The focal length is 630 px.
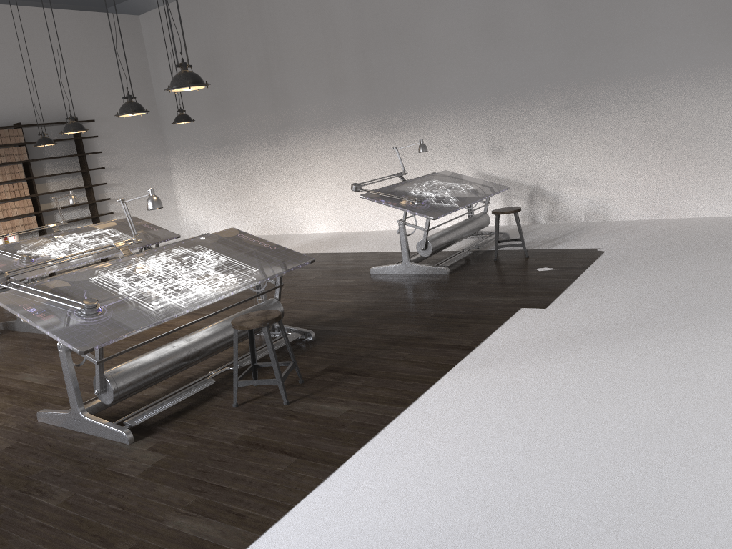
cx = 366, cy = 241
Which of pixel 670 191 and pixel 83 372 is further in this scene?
pixel 670 191

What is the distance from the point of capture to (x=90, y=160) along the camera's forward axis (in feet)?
36.5

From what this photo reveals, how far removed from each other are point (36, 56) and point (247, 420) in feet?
29.9

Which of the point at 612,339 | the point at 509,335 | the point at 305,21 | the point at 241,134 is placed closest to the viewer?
the point at 612,339

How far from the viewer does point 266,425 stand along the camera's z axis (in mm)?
3611

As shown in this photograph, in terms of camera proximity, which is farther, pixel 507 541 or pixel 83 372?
pixel 83 372

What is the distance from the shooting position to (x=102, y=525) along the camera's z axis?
2848 millimetres

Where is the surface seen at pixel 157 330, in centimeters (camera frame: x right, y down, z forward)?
(-198, 85, 601)

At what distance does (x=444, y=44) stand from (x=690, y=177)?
363 cm

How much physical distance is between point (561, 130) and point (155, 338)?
19.8 feet

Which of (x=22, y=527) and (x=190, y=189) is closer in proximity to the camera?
(x=22, y=527)

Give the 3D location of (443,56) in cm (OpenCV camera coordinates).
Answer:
(108, -259, 883)

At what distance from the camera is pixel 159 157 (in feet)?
40.4

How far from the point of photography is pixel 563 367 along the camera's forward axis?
3821 millimetres

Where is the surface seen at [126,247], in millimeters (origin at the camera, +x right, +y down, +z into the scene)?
(-1779, 47, 4710)

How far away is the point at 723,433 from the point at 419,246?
162 inches

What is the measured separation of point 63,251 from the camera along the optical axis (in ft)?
23.0

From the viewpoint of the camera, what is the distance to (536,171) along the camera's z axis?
8.47 metres

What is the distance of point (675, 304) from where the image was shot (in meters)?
4.64

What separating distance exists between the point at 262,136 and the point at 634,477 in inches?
365

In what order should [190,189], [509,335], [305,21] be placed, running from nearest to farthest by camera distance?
[509,335]
[305,21]
[190,189]

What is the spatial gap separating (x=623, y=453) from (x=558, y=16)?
643 cm

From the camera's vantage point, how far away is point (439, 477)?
2.84m
